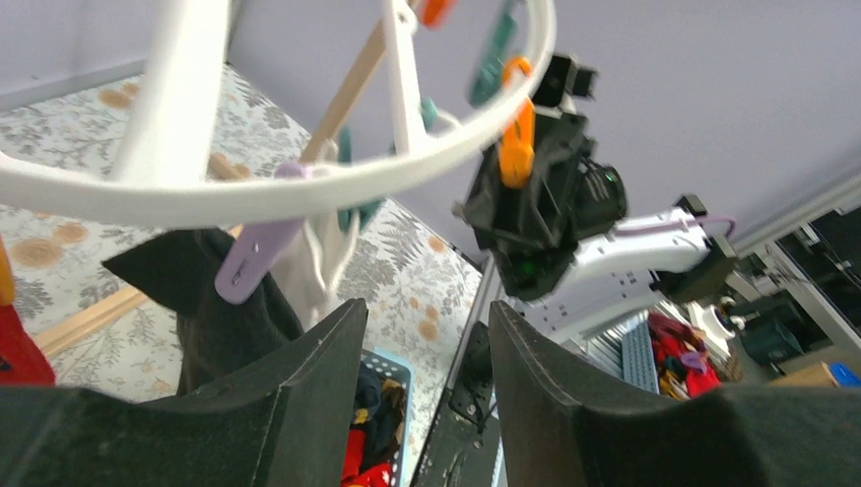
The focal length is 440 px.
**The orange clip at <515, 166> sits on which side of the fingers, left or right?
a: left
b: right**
b

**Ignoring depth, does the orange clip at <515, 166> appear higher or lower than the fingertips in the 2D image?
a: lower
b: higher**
b

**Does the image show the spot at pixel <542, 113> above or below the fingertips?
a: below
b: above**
b

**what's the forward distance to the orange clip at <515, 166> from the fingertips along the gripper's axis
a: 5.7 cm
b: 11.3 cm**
b

